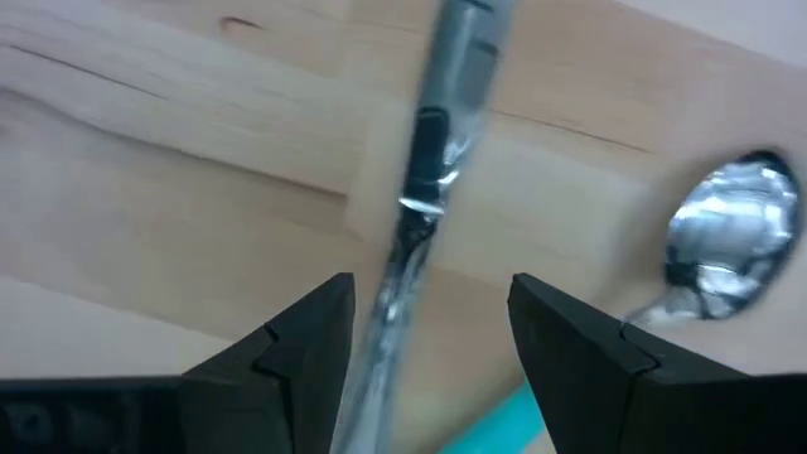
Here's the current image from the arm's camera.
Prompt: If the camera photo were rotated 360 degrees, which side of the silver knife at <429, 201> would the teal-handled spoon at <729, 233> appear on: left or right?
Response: Right.

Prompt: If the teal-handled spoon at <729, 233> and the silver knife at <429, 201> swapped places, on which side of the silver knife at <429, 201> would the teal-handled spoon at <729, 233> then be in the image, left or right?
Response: Left.

